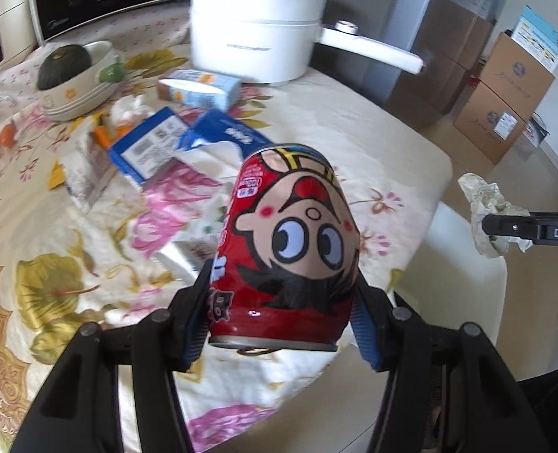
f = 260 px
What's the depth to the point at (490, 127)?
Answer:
Approximately 84 cm.
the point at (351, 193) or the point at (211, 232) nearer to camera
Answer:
The point at (211, 232) is nearer the lens.
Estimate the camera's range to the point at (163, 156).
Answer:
Somewhere near 23 cm.
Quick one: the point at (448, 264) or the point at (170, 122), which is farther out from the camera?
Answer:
The point at (448, 264) is further away.
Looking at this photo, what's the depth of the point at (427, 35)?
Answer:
34 cm or so.
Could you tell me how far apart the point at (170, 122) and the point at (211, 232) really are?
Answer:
That's roughly 14 cm.
